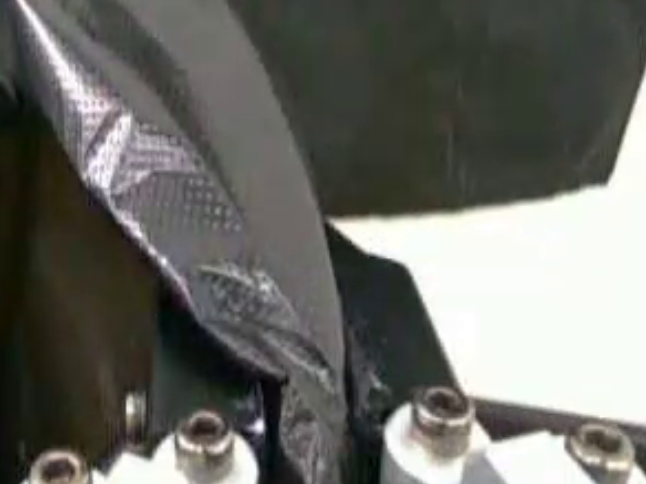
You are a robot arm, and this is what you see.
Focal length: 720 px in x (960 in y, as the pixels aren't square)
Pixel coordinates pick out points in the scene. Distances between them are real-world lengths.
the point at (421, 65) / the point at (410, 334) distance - 22.8cm
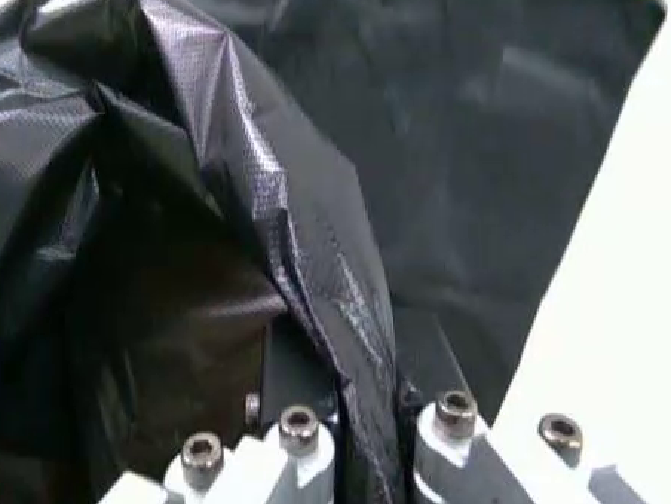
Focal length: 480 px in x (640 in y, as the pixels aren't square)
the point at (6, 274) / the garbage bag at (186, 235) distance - 4.9cm
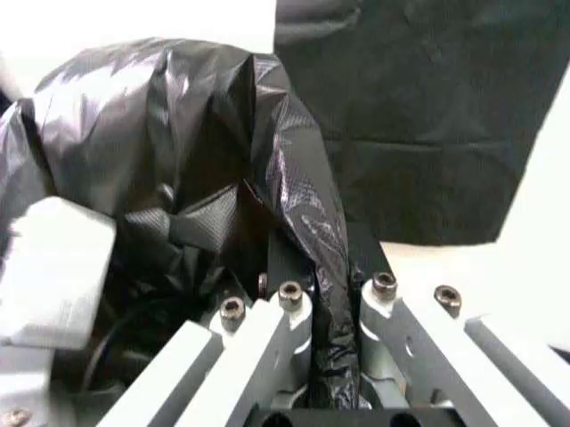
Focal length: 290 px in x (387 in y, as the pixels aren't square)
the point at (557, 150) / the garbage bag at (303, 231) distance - 37.5cm
